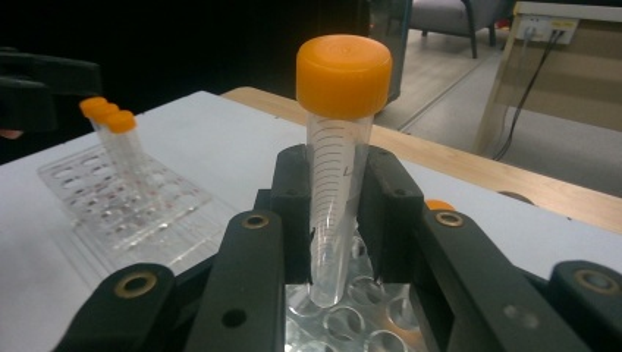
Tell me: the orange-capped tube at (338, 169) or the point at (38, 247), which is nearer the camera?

Pretty sure it's the orange-capped tube at (338, 169).

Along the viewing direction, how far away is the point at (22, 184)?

Around 38.8 cm.

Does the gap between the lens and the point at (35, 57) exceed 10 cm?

yes

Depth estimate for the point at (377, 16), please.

About 153.3 cm from the camera.

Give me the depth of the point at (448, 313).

The camera is 7.0 cm from the point at (448, 313).

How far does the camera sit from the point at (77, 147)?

45.5 cm, roughly.

